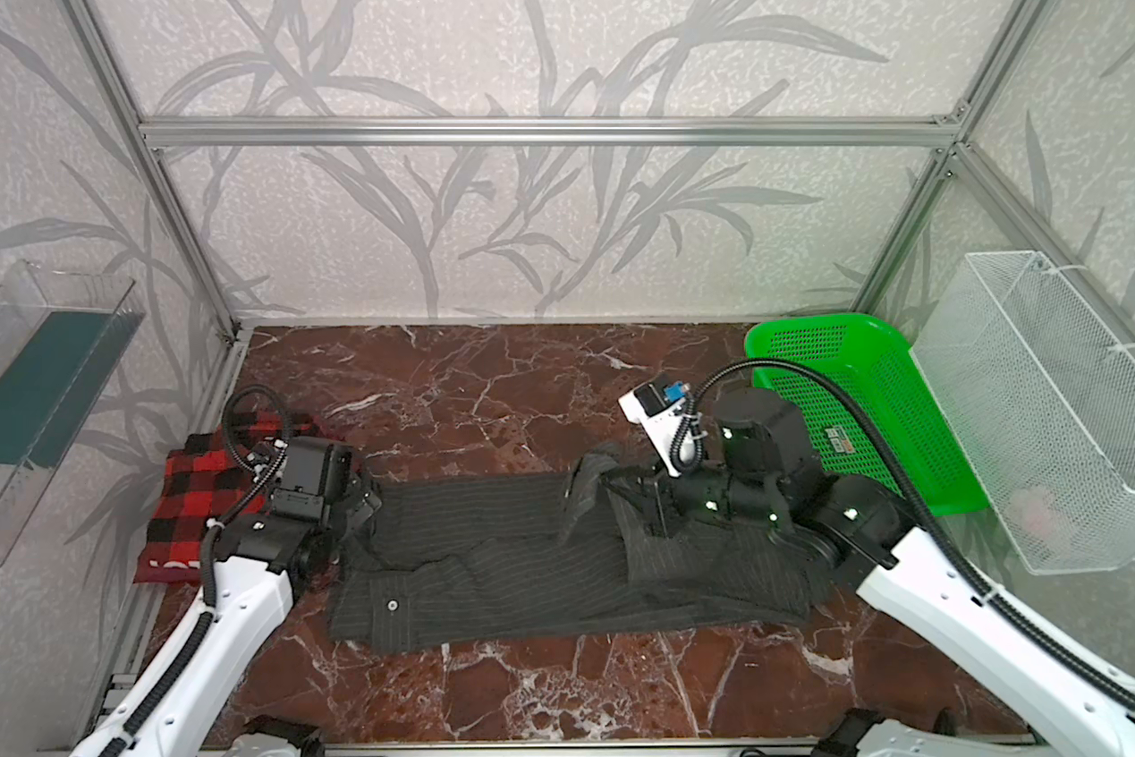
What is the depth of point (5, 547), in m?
0.596
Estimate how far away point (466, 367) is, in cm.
118.7
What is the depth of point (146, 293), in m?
1.035
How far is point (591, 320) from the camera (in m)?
1.273
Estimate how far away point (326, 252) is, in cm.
117.2
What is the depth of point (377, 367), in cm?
119.0
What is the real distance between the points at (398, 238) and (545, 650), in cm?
71.0
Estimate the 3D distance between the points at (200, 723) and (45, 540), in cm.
50.8
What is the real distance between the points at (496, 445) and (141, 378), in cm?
56.4
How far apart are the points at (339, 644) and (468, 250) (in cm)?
67.0
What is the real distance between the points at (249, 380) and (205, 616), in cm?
73.3
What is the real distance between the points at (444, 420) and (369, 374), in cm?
17.1
